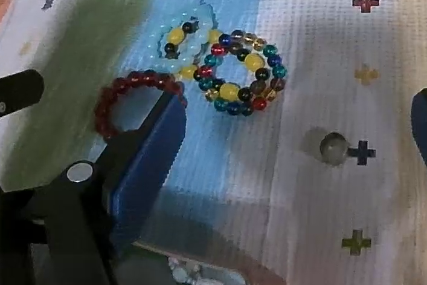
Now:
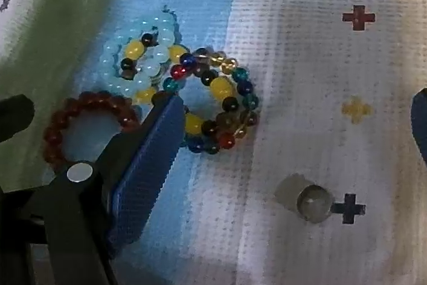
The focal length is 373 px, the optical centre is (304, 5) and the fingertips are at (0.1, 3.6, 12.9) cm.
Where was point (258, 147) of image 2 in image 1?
[286, 106]
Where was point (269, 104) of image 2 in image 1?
[294, 73]
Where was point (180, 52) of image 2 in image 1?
[218, 34]
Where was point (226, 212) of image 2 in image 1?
[259, 162]
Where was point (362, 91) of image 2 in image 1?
[369, 60]
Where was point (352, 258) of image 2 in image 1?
[366, 194]
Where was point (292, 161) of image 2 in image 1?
[314, 116]
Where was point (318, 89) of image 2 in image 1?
[333, 60]
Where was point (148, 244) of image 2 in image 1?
[190, 194]
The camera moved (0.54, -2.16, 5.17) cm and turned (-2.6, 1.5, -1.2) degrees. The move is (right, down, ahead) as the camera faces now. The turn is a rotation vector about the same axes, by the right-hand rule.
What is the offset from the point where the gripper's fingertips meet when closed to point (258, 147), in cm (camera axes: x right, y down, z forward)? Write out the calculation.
In image 1: (286, 106)
Lens distortion: too large to triangulate
Depth ≈ 19.4 cm
Right of the camera ≈ -2.5 cm
Down from the camera ≈ 7.8 cm
From the fingertips = (right, down, depth) - fingertips = (-2.5, 7.8, 19.4) - (0.1, 3.6, 12.9) = (-2.6, 4.2, 6.5) cm
Would closing now pinch that exact spot? no
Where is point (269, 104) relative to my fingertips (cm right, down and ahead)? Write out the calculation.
In image 1: (294, 73)
Lens distortion: small
Corrected for the turn = (294, 73) rotated by (2.6, -1.5, 1.2) degrees = (283, 55)
Disparity in y = 55 - 104 = -49 px
Pixels from centre = 55 - 5 = 50 px
Depth = (focal length · move down - pixels from centre · move ahead) / disparity = (373 · (-2.16) - 50 · 5.17) / (-49) = (-805.68 - 258.5) / (-49) = -1064.18 / (-49) = 21.7 cm
Right of the camera ≈ -2.1 cm
Down from the camera ≈ 5.9 cm
From the fingertips = (right, down, depth) - fingertips = (-2.1, 5.9, 21.7) - (0.1, 3.6, 12.9) = (-2.2, 2.3, 8.8) cm
Would closing now pinch that exact spot? no
